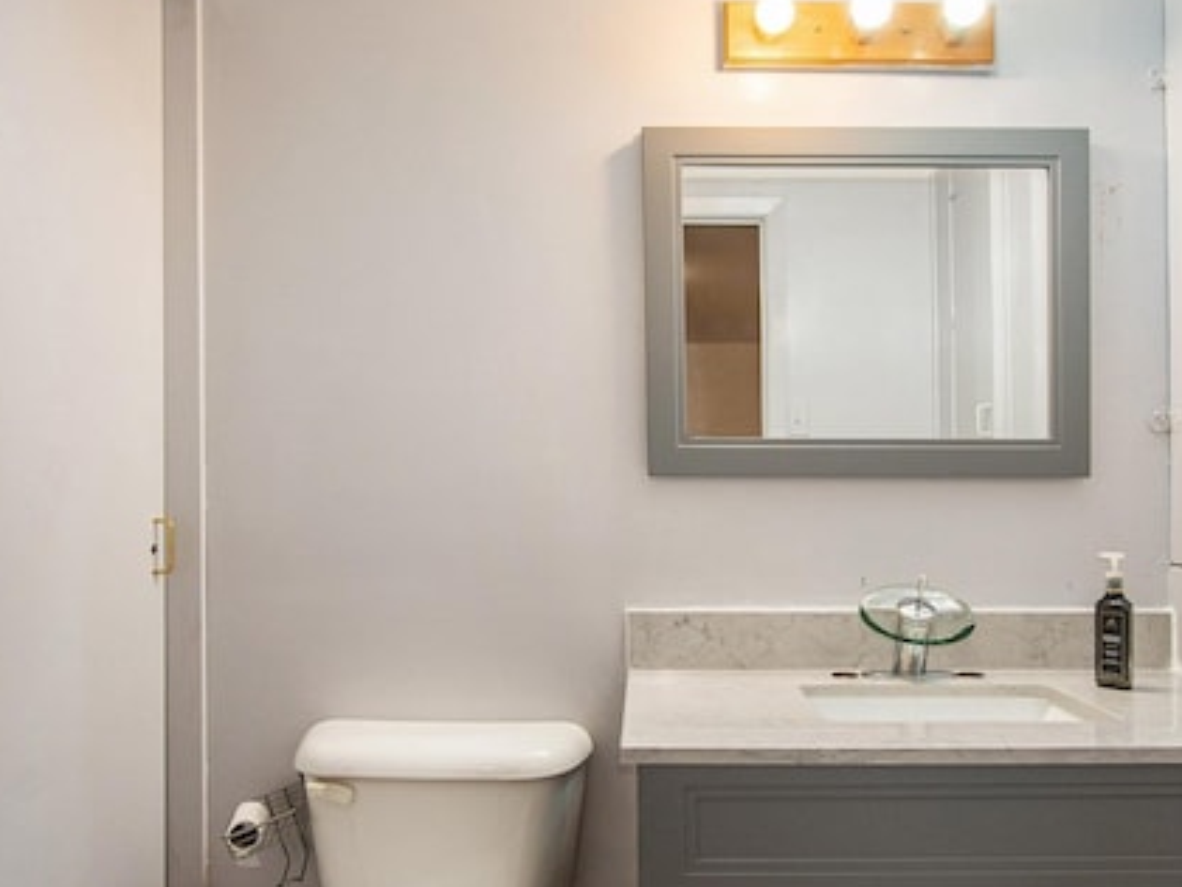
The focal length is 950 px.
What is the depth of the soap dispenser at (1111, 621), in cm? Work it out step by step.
Endpoints: (1113, 551), (1113, 688)
True size: about 23.2 cm
Size in the image = 688 - 551 = 137 px
Distance from the camera = focal length * true size / size in the image = 950 * 23.2 / 137 = 160.9 cm
